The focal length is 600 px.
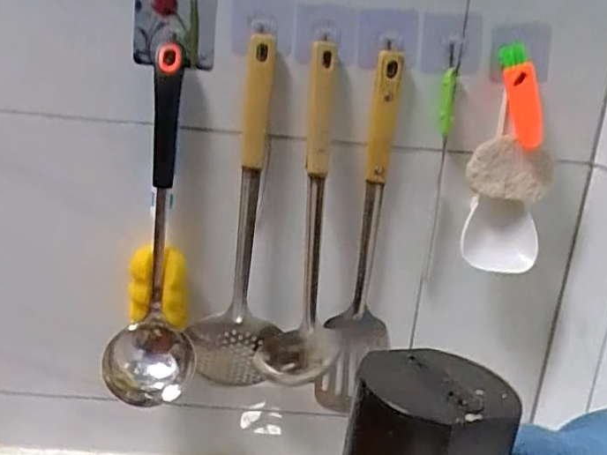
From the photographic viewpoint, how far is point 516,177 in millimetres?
566

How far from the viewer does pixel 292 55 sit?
0.546m

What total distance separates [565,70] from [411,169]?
0.170 metres

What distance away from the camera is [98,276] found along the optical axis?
0.605 m

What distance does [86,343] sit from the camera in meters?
0.624

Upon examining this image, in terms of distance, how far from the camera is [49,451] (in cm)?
64.7

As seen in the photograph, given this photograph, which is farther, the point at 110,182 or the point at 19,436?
the point at 19,436

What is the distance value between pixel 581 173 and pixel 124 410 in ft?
1.755

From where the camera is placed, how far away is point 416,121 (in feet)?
1.837

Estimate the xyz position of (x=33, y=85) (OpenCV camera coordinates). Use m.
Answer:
(-0.257, -0.136, 0.555)

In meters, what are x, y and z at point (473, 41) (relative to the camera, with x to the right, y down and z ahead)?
(0.166, -0.182, 0.594)

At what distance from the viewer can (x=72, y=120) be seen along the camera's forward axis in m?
0.558

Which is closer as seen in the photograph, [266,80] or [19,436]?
[266,80]

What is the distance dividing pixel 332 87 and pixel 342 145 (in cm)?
5.6

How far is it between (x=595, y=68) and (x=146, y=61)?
1.386 feet

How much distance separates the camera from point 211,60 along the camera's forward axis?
21.47 inches

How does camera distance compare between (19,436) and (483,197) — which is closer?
(483,197)

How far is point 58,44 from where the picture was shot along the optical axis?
0.541 metres

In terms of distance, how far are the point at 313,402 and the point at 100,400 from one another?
233 millimetres

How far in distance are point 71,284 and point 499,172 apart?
0.443m

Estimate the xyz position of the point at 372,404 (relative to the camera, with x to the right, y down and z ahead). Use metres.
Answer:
(0.014, 0.036, 0.122)
